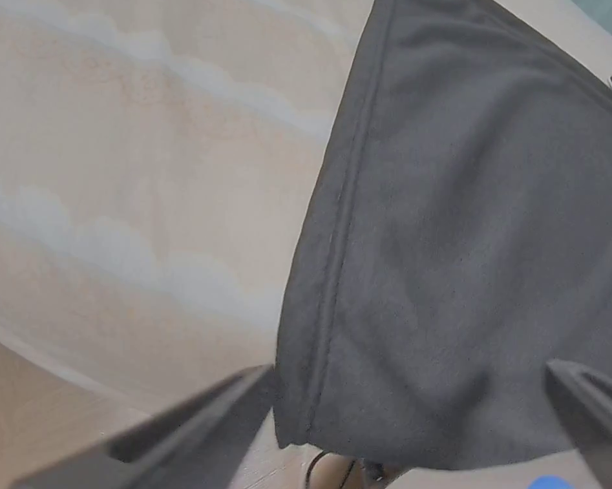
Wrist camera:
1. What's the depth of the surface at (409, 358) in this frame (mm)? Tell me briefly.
In camera coordinates, the surface at (409, 358) has a depth of 119 mm.
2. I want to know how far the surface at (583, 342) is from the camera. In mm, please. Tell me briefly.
The surface at (583, 342) is at a depth of 142 mm.
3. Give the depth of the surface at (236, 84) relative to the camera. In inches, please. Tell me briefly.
The camera sees the surface at (236, 84) at a depth of 5.1 in.
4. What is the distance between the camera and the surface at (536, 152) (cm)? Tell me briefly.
The z-distance from the camera to the surface at (536, 152) is 18.1 cm.
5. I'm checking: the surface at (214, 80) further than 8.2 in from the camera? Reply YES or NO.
NO
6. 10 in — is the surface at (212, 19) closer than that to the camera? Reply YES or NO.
YES
